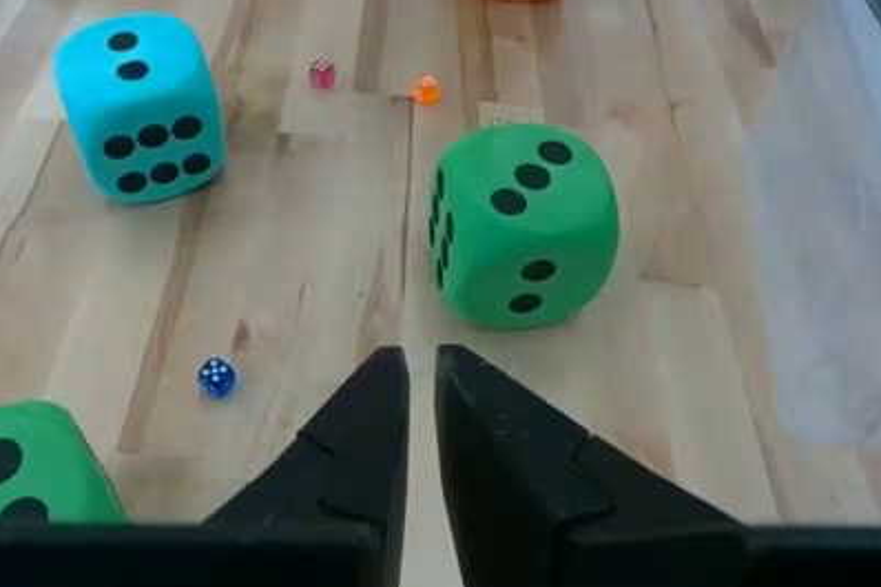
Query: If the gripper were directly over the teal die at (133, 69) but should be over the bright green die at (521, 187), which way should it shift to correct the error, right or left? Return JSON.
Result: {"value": "right"}
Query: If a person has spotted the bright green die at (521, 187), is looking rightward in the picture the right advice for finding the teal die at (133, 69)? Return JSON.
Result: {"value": "no"}
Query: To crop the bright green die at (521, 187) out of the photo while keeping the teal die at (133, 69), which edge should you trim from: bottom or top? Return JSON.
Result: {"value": "bottom"}
